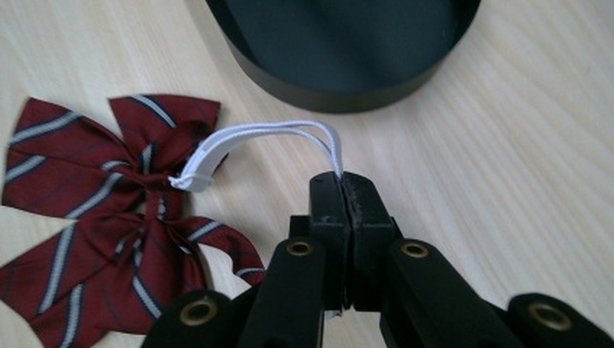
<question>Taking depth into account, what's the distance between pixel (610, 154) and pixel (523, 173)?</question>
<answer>53 mm</answer>
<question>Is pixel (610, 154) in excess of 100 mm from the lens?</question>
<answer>yes</answer>
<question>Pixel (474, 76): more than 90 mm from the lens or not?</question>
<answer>yes</answer>
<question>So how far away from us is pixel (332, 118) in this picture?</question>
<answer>189 mm</answer>
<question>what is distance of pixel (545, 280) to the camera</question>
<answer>172 mm</answer>
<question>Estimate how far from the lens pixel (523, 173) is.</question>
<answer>183 mm</answer>
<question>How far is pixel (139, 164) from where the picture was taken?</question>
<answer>172 mm</answer>
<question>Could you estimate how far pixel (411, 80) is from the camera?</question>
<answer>163 mm</answer>
